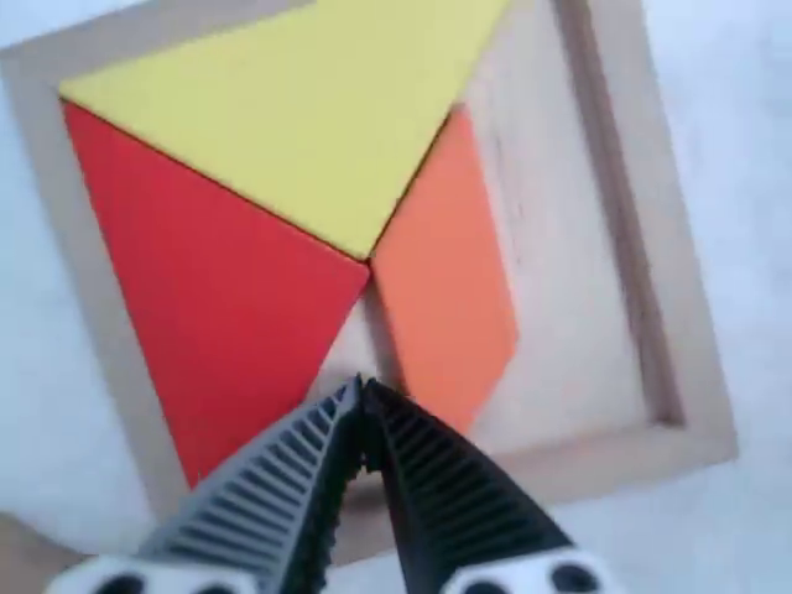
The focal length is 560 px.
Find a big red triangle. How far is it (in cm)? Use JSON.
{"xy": [209, 321], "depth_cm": 11.5}
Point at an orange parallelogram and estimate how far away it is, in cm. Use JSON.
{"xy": [444, 285], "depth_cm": 11.4}
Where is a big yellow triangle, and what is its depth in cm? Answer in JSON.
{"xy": [311, 111], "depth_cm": 11.0}
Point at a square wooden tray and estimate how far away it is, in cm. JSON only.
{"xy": [687, 360], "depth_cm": 11.6}
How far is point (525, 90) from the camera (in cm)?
11.2
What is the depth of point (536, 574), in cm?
7.2
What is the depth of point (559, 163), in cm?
11.4
